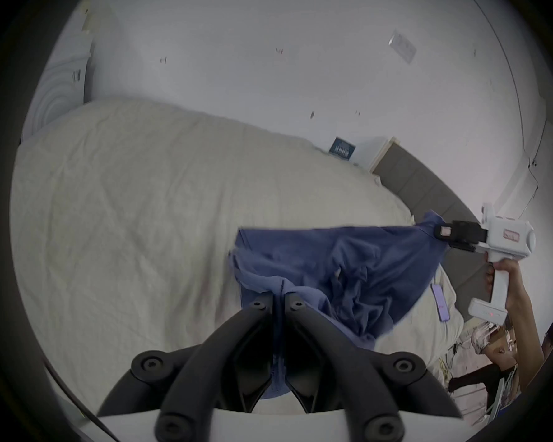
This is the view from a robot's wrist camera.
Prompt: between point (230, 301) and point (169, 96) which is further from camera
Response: point (169, 96)

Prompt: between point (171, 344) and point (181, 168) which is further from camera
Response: point (181, 168)

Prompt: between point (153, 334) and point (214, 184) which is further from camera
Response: point (214, 184)

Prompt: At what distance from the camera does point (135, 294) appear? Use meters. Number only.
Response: 0.186

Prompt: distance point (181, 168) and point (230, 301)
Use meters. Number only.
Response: 0.341

